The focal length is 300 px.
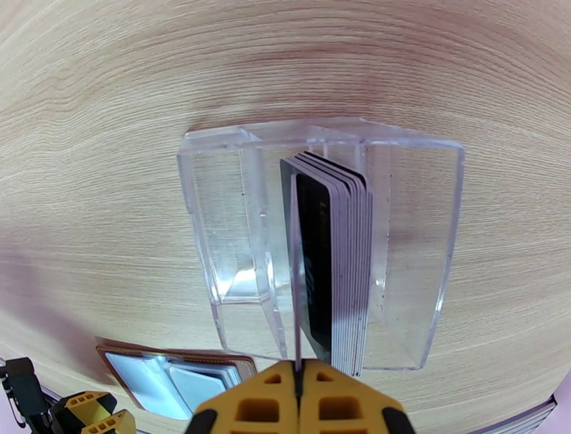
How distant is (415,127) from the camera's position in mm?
138

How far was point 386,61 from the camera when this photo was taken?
126 mm

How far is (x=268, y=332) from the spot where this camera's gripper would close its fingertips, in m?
0.110

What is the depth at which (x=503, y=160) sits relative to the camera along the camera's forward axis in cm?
14.0

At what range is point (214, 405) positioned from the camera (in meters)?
0.064

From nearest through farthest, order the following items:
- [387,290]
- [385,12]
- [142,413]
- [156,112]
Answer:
[385,12] → [156,112] → [387,290] → [142,413]

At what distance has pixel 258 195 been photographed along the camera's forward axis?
155mm

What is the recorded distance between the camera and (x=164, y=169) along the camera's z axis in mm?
154

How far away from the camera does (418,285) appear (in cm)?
17.5

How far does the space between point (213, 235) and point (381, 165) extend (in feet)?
0.329

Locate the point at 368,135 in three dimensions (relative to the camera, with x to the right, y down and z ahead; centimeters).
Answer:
(3.6, -4.3, 13.8)

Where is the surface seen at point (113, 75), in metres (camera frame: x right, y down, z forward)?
(-0.105, -0.086, 0.132)

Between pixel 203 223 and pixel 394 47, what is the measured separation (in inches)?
5.49

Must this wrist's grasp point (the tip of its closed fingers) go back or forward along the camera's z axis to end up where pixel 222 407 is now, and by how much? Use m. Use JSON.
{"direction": "back", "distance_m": 0.027}

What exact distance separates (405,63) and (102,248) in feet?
0.722

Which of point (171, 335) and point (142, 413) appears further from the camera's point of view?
point (142, 413)

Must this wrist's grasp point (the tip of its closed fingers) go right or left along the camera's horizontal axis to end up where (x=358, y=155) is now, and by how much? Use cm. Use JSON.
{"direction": "right", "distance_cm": 2.9}

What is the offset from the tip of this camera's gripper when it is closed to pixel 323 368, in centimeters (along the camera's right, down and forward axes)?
(0.6, -0.6, -0.8)

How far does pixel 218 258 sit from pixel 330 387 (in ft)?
0.387

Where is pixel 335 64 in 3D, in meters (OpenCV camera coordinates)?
(0.019, -0.077, 0.129)

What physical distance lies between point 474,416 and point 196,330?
33.3 centimetres

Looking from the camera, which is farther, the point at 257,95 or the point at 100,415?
the point at 100,415

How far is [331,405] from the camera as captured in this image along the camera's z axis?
2.77 inches

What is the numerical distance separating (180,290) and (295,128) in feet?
0.414

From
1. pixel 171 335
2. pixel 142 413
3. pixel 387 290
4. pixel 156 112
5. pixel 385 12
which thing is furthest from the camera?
pixel 142 413

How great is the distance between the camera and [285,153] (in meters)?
0.145

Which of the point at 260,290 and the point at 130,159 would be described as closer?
the point at 130,159
